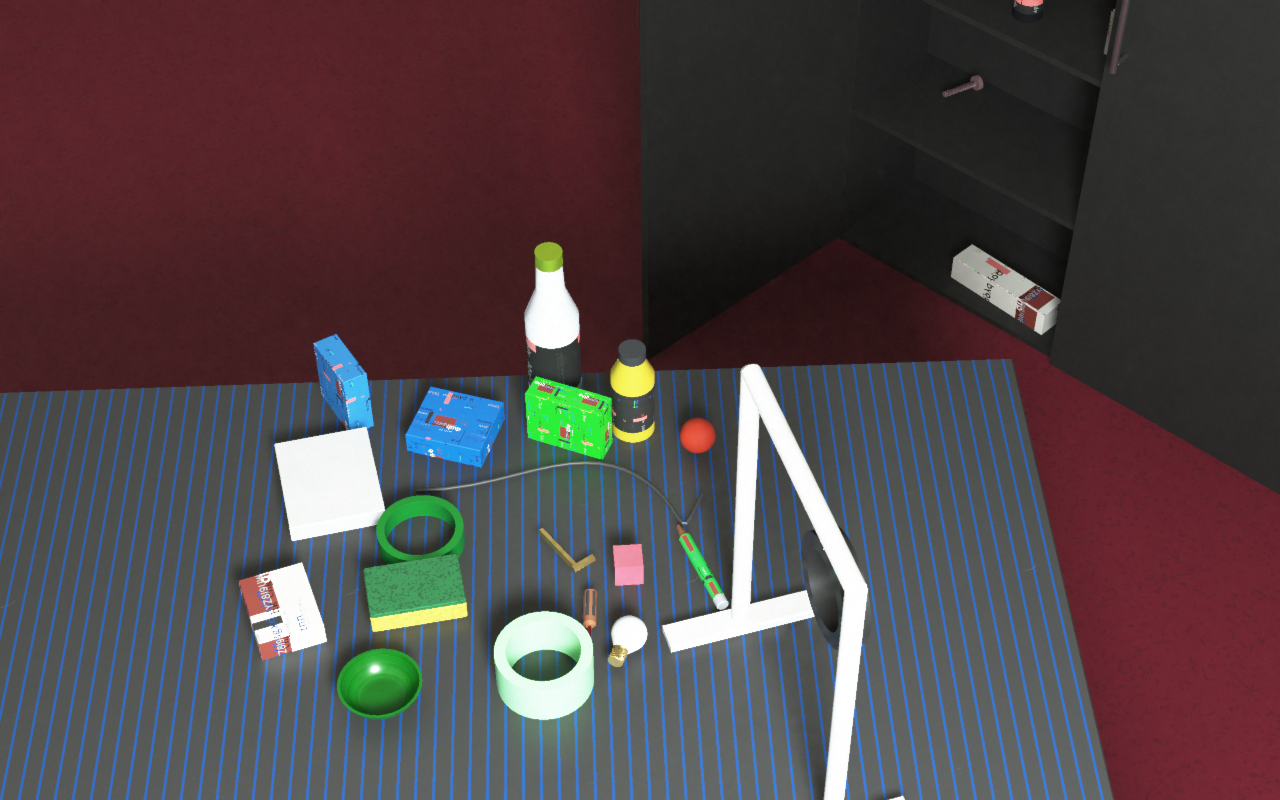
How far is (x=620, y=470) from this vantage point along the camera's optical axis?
2348 millimetres

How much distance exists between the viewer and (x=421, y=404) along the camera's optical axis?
7.824ft

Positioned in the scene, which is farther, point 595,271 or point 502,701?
point 595,271

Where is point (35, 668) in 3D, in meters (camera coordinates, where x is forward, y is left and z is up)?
(2.167, 0.620, -0.275)

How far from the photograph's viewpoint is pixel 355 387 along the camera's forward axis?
234.4 cm

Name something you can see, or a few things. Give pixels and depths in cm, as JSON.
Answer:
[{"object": "bottle", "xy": [552, 323], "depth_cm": 230.1}, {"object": "cube", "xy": [628, 564], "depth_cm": 221.9}]

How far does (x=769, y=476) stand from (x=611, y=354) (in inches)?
41.42

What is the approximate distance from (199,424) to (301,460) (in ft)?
0.492

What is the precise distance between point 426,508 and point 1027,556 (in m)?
0.650

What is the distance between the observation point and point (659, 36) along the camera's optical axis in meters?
2.920

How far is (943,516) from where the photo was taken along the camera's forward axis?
2.301 m

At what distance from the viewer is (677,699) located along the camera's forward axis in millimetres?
2135

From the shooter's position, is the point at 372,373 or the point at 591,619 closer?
the point at 591,619

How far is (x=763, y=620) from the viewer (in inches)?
86.17

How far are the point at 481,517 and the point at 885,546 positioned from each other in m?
0.439

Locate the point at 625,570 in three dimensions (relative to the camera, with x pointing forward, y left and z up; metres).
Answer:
(2.220, 0.015, -0.179)

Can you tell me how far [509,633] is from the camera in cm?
213.4

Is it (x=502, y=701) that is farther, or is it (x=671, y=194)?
(x=671, y=194)
